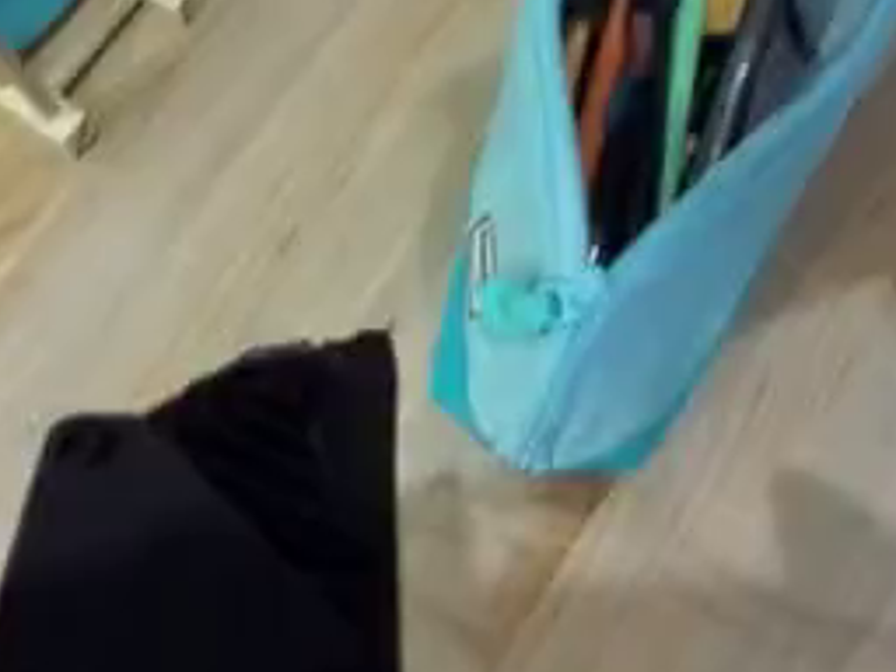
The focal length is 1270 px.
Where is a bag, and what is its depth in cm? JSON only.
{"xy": [579, 341], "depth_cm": 35.4}
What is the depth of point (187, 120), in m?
0.49
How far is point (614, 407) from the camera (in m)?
0.39
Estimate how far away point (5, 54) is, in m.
0.43
